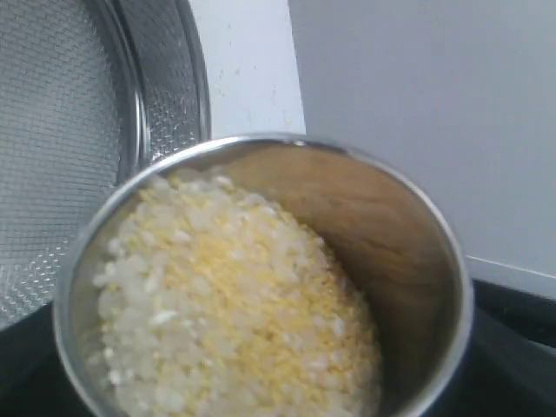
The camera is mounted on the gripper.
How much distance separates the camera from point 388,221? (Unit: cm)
It's about 9.5 centimetres away.
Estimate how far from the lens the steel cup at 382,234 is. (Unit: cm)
The steel cup at 382,234 sits about 9.8 centimetres away.
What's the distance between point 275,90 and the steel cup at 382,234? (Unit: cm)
Best guess: 25.9 centimetres.
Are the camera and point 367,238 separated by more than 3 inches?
Yes
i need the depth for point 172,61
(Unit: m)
Depth: 0.197 metres.
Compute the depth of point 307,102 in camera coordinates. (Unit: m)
The camera is 0.400 metres from point 307,102.
